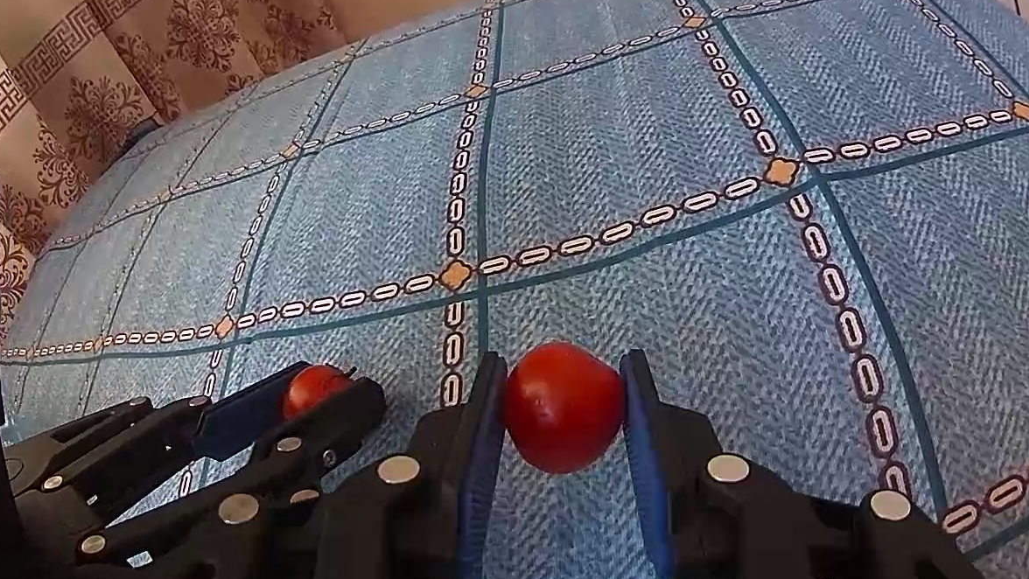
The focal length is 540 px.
[request] Which side border of the image, left or right, has more space between it and the red tomato @ (x=317, y=380)? Format: JSON
[reply] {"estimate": "right"}
[request] If the blue checked cloth @ (x=798, y=168) were slid sideways to the farther side edge of the photo, which edge would it reach, right or left? Format: JSON
[reply] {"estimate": "left"}
[request] To pan the camera from the larger red fruit @ (x=565, y=404) toward the red tomato @ (x=317, y=380), which way should it not turn, left or right? Format: JSON
[reply] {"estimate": "right"}
[request] Pushing the blue checked cloth @ (x=798, y=168) from its right side in the image, would it travel toward the middle or the edge of the photo? Format: JSON
[reply] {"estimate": "the middle"}
[request] Someone ordered these by distance from the lens, farthest first: the red tomato @ (x=317, y=380), then the larger red fruit @ (x=565, y=404). Is that wrong or correct? Format: JSON
[reply] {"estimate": "correct"}
[request] If you ran a tape measure from the lens to each object, which of the red tomato @ (x=317, y=380) or the larger red fruit @ (x=565, y=404) would give the smaller reading? Format: JSON
[reply] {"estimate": "the larger red fruit"}
